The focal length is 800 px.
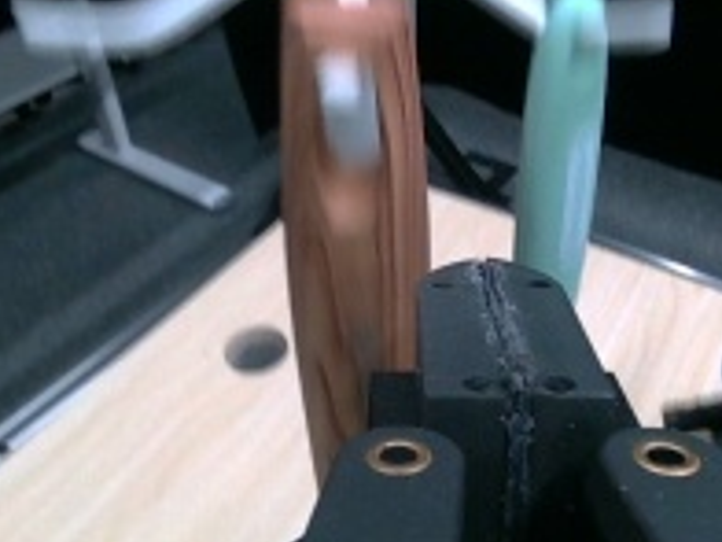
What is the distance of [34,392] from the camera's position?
4.929ft

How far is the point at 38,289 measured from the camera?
1713mm

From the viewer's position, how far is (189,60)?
2.444 m

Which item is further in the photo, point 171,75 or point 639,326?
point 171,75

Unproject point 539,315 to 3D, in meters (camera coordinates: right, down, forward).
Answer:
(0.023, 0.006, 0.099)

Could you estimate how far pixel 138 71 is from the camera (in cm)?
240.7

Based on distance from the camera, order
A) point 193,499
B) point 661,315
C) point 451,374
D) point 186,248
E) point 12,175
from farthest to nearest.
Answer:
point 12,175, point 186,248, point 661,315, point 193,499, point 451,374

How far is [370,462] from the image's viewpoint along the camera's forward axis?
70mm

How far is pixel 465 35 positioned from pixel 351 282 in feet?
5.576

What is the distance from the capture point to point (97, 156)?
2066 millimetres

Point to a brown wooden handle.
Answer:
[351, 223]

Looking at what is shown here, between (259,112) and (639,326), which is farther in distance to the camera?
(259,112)

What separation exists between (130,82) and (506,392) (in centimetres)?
243.9

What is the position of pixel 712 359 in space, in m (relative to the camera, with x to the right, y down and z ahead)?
(0.267, 0.067, 0.588)

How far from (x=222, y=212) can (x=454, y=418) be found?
5.999 feet

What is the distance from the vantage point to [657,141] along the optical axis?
1604mm

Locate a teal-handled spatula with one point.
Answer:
(565, 112)

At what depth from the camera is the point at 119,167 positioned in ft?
6.671

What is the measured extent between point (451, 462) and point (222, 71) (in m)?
2.421
